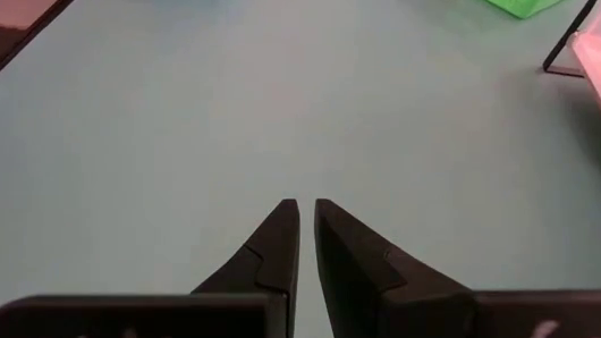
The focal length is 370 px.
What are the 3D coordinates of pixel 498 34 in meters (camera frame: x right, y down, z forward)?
(0.217, -0.148, 0.412)

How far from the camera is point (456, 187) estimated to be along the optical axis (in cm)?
28.3

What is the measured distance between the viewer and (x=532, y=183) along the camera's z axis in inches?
11.45

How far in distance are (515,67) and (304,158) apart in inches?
9.84

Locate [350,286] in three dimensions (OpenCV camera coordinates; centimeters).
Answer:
(1.0, 2.3, 7.5)

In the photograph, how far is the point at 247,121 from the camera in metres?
0.307

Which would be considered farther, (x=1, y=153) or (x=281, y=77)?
(x=281, y=77)

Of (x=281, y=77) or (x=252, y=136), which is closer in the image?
(x=252, y=136)

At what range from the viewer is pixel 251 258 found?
7.0cm

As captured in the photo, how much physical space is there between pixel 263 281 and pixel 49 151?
0.933 feet

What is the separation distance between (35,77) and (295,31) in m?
0.256

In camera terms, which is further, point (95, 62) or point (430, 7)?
point (430, 7)

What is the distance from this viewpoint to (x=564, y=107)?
34.8cm

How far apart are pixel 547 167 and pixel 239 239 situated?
0.247 m

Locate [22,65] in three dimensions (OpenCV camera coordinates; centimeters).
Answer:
(-26.4, -9.8, 32.9)

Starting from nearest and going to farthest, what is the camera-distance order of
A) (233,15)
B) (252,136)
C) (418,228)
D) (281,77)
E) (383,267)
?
(383,267)
(418,228)
(252,136)
(281,77)
(233,15)

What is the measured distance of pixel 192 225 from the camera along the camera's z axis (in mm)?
246

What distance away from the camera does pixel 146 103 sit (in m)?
0.311

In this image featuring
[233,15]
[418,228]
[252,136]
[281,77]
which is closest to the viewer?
[418,228]

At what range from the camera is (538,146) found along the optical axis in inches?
12.39

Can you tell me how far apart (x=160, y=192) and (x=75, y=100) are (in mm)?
131

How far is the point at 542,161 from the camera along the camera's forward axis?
1.003 feet

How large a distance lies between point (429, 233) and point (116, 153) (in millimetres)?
237
